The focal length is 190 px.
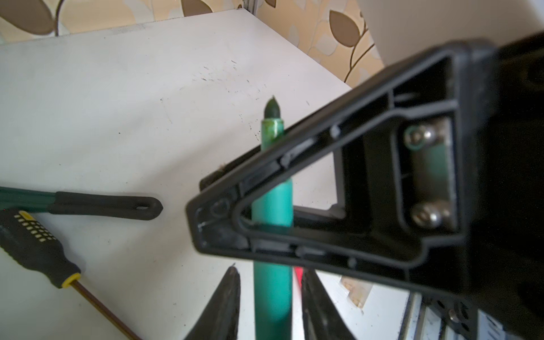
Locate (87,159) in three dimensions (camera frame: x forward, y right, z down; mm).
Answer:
(247, -241, -12)

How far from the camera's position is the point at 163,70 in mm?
368

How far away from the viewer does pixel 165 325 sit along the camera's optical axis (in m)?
0.186

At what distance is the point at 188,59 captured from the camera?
40.7 cm

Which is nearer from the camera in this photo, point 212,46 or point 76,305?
point 76,305

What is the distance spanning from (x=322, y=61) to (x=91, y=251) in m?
0.665

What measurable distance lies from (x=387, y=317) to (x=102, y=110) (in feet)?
1.591

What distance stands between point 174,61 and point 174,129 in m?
0.177

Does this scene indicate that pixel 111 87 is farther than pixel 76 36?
No

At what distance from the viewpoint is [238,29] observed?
0.527 meters

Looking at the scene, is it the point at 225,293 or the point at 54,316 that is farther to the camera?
the point at 54,316

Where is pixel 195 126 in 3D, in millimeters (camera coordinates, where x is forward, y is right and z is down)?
(318, -127, -67)

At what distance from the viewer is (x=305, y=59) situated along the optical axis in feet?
1.753

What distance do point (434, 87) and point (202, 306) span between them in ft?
0.805

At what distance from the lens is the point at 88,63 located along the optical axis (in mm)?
333

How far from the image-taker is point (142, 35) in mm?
409

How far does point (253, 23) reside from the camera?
0.568 m
